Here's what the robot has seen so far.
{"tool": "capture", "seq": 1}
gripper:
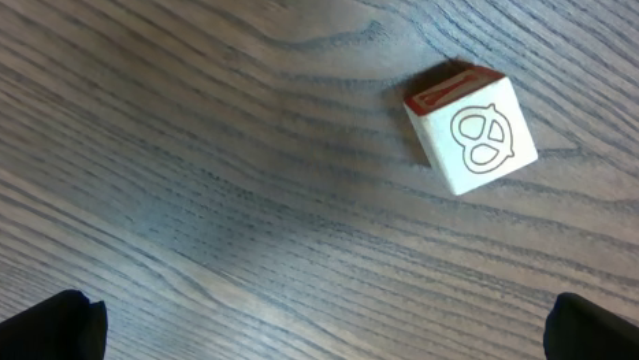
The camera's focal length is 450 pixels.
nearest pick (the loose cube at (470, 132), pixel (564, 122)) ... The loose cube at (470, 132).
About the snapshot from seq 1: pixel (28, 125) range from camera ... 0.17 metres.
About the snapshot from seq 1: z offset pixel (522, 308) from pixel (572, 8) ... 0.04 metres.
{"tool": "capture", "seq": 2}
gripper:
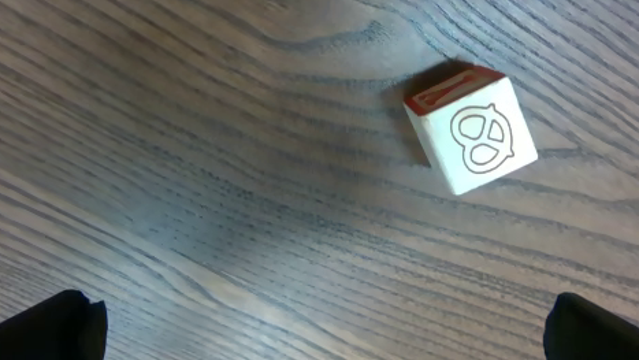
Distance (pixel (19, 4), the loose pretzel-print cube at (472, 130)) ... 0.16 metres.
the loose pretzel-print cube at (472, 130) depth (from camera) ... 0.14 metres.
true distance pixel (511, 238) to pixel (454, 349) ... 0.06 metres.
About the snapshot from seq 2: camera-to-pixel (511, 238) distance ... 0.19 metres.
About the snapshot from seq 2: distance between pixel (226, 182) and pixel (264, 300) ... 0.06 metres.
